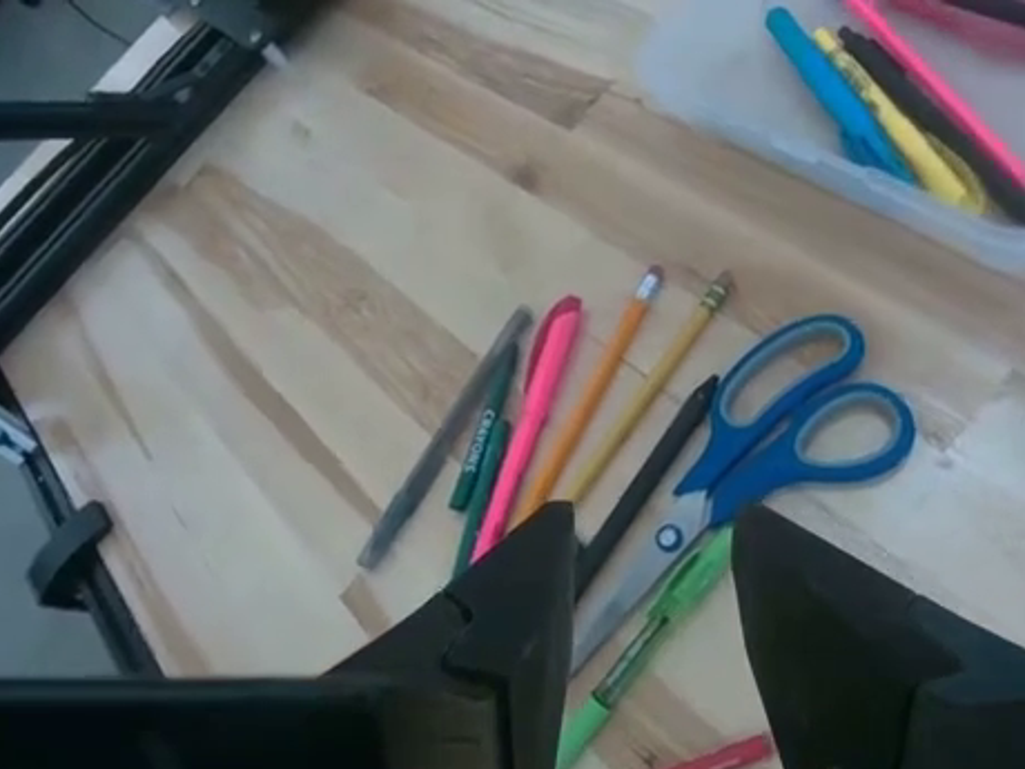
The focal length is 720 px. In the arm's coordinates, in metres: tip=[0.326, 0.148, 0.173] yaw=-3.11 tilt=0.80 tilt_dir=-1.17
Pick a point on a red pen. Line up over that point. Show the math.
Red pen: at (749, 750)
Going straight down, the gripper lands at: (785, 625)
Offset right in the picture ≈ -0.016 m
Offset up in the picture ≈ -0.044 m
Picture right, in the arm's axes = (cos(yaw), sin(yaw)) = (cos(-3.11), sin(-3.11)) = (-1.000, -0.032)
Picture up, in the arm's axes = (-sin(yaw), cos(yaw)) = (0.032, -1.000)
Move = offset right × picture right + offset up × picture up = -0.016 × (-1.000, -0.032) + (-0.044) × (0.032, -1.000) = (0.015, 0.045) m
Goal = tip + move = (0.326, 0.148) + (0.015, 0.045) = (0.341, 0.193) m
Distance to move = √(0.015² + 0.045²) = 0.047 m
Already lined up (within 0.02 m)? 0.047 ≥ 0.02, so no
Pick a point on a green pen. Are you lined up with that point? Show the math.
Green pen: at (700, 571)
Going straight down, the gripper lands at: (785, 625)
Offset right in the picture ≈ -0.030 m
Offset up in the picture ≈ 0.021 m
Picture right, in the arm's axes = (cos(yaw), sin(yaw)) = (cos(-3.11), sin(-3.11)) = (-1.000, -0.032)
Picture up, in the arm's axes = (-sin(yaw), cos(yaw)) = (0.032, -1.000)
Move = offset right × picture right + offset up × picture up = -0.030 × (-1.000, -0.032) + 0.021 × (0.032, -1.000) = (0.031, -0.020) m
Goal = tip + move = (0.326, 0.148) + (0.031, -0.020) = (0.357, 0.128) m
Distance to move = √(0.031² + (-0.020)²) = 0.037 m
Lined up (within 0.02 m)? 0.037 ≥ 0.02, so no
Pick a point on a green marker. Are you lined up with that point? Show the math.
Green marker: at (498, 397)
Going straight down, the gripper lands at: (785, 625)
Offset right in the picture ≈ -0.128 m
Offset up in the picture ≈ 0.111 m
Picture right, in the arm's axes = (cos(yaw), sin(yaw)) = (cos(-3.11), sin(-3.11)) = (-1.000, -0.032)
Picture up, in the arm's axes = (-sin(yaw), cos(yaw)) = (0.032, -1.000)
Move = offset right × picture right + offset up × picture up = -0.128 × (-1.000, -0.032) + 0.111 × (0.032, -1.000) = (0.132, -0.107) m
Goal = tip + move = (0.326, 0.148) + (0.132, -0.107) = (0.458, 0.041) m
Distance to move = √(0.132² + (-0.107)²) = 0.170 m
Lined up (within 0.02 m)? 0.170 ≥ 0.02, so no
